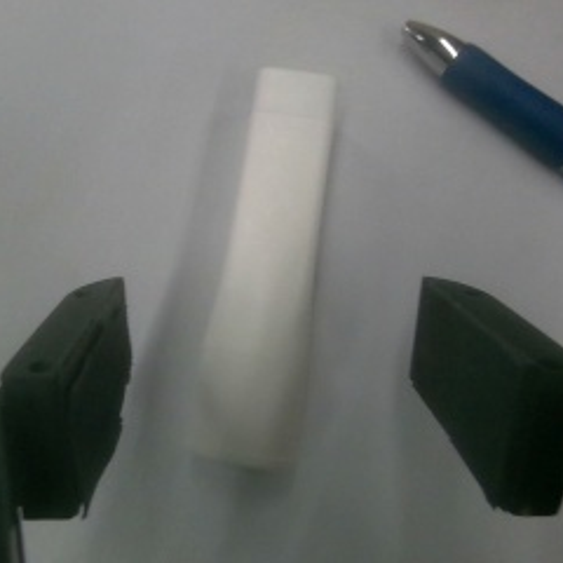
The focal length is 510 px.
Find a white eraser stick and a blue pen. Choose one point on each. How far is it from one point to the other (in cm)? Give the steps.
White eraser stick: pixel (254, 346), depth ≈ 10.6 cm
Blue pen: pixel (559, 137), depth ≈ 12.5 cm
Offset across the image ≈ 9.1 cm
Depth offset = 12.5 - 10.6 = 1.9 cm
Total distance = √(offset across the image² + depth offset²) = √(9.1² + 1.9²) = 9.3 cm
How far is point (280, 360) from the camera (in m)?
0.108
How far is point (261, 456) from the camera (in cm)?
10.4
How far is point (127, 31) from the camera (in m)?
0.143
